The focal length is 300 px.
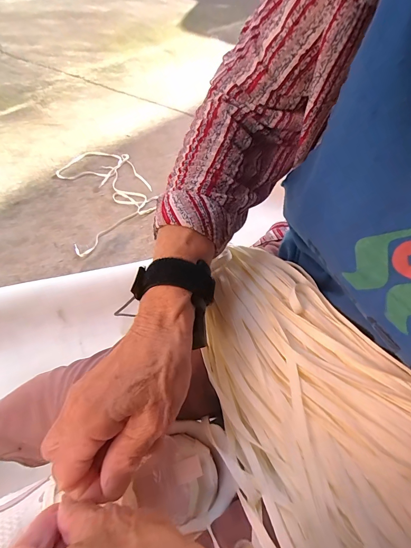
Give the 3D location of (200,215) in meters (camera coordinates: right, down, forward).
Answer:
(-0.004, -0.044, 0.222)

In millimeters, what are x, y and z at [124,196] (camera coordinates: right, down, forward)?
(-288, -276, 1060)

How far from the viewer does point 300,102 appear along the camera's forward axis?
0.24 metres

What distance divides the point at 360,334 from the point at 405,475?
0.10 m

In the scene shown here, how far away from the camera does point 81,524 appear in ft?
0.50

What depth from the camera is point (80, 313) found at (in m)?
0.69

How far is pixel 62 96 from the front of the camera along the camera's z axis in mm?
1841

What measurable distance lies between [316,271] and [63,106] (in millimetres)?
1938

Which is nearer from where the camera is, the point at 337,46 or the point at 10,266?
the point at 337,46

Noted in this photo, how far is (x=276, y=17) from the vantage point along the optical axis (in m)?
0.20

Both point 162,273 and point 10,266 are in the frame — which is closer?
point 162,273

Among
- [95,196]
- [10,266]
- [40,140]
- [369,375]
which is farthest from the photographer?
[40,140]

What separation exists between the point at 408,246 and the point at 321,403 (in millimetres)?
134

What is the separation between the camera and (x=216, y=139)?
239mm

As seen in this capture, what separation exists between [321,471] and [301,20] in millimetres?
310

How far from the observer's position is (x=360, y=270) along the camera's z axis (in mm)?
216

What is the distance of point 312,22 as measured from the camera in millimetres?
190

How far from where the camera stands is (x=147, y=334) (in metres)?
0.19

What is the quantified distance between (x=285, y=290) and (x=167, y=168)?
1.05 metres

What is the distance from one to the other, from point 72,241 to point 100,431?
84.6 centimetres

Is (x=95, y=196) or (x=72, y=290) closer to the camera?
(x=72, y=290)

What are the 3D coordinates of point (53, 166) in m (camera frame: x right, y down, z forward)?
(-0.626, -0.443, 1.216)

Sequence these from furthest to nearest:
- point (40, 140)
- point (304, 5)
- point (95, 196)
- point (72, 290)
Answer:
point (40, 140) > point (95, 196) > point (72, 290) > point (304, 5)
